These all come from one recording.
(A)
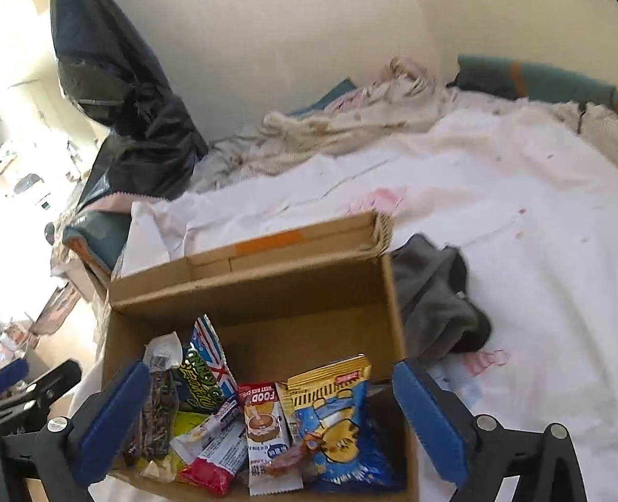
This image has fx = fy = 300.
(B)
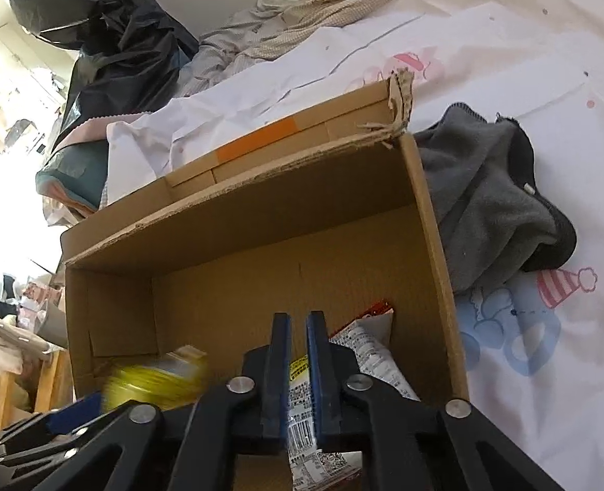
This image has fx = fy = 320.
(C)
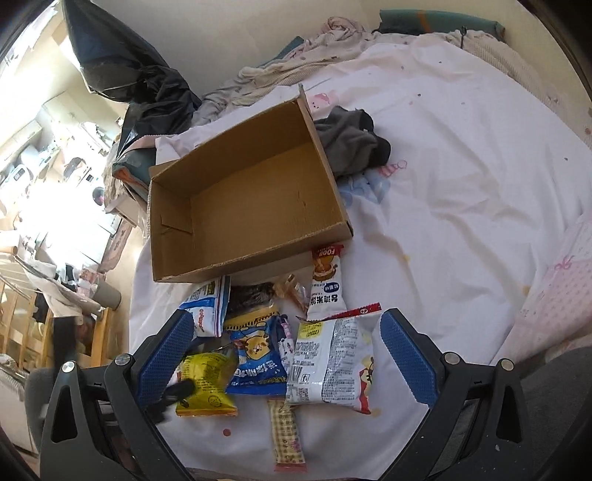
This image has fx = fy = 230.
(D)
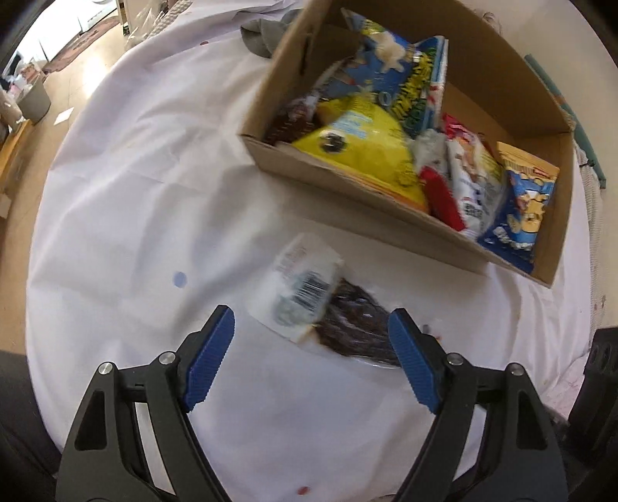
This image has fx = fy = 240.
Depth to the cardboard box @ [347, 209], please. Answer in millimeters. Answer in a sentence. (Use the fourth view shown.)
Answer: The cardboard box @ [347, 209] sits about 174mm away.
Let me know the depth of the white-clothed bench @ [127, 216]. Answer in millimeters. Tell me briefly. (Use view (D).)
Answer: Close to 129mm.
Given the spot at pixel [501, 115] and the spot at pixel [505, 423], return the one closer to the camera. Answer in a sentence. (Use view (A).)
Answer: The nearer one is the spot at pixel [505, 423].
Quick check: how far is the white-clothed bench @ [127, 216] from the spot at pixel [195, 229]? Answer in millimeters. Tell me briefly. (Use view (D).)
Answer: 55mm or so.
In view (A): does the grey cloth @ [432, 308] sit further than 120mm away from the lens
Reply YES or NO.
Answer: YES
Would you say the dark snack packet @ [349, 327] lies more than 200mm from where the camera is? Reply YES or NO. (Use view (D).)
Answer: NO
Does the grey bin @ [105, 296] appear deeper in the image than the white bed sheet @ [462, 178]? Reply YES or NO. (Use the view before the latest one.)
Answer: YES
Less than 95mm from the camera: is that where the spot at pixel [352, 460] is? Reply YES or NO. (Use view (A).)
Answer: NO
